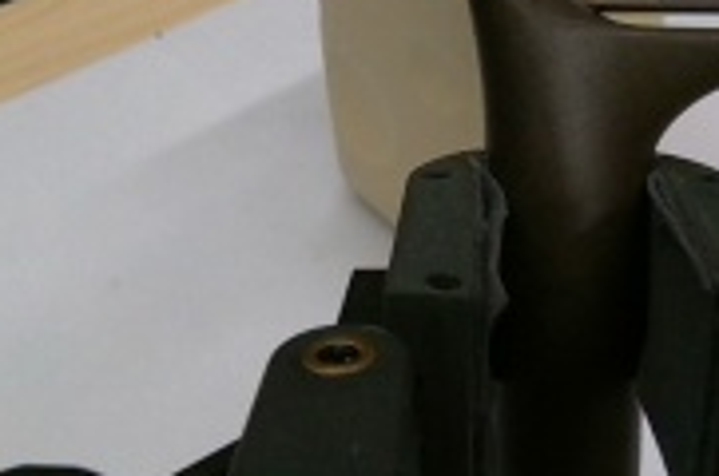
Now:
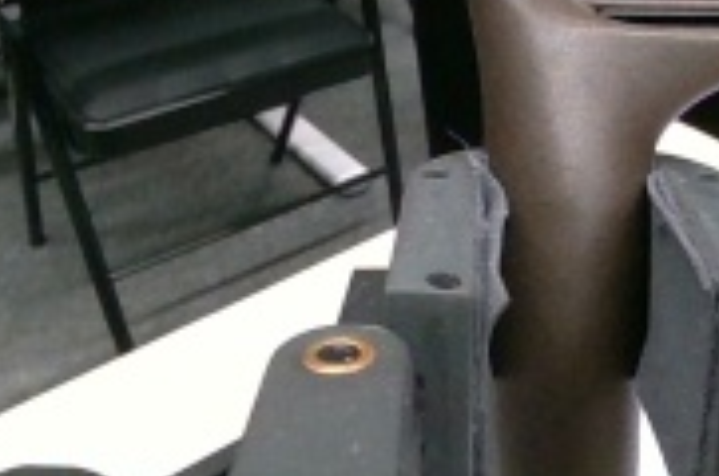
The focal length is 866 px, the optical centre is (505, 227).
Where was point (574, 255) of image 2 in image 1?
moved
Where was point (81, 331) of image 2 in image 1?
hidden
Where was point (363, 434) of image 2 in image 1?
on the gripper
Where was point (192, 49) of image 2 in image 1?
out of view
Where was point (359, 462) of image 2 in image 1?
on the gripper
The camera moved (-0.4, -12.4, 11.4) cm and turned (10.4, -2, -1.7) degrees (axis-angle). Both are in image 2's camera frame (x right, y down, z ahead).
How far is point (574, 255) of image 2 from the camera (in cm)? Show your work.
In image 1: it moved, so can't triangulate
Depth ~ 10.0 cm
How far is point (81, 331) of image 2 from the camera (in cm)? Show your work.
In image 1: hidden, so can't triangulate
Depth ~ 125.6 cm
